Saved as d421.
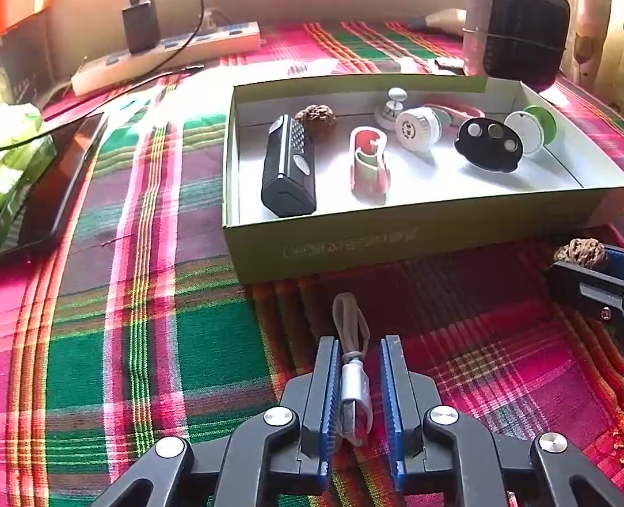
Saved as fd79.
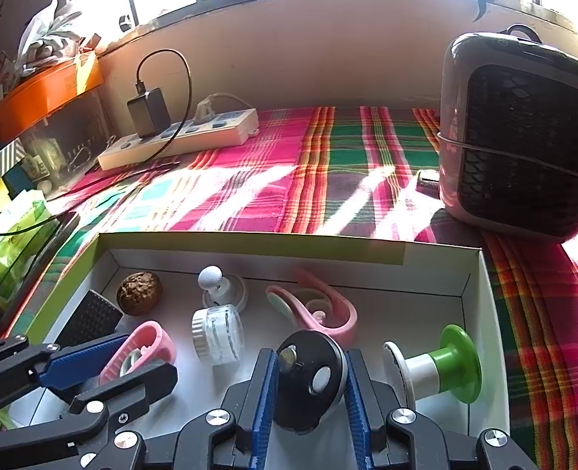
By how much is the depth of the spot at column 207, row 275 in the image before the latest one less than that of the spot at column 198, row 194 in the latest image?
115 millimeters
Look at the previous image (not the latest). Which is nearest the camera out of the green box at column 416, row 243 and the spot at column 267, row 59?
the green box at column 416, row 243
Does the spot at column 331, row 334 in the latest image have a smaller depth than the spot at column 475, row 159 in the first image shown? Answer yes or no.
yes
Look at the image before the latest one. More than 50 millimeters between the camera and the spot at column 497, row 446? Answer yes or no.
yes
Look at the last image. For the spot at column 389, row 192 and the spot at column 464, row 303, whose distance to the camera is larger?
the spot at column 389, row 192
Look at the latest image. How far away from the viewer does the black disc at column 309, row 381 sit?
103 millimeters
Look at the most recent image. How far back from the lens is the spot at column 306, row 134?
360 millimeters
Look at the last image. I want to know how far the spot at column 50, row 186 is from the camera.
444 millimeters
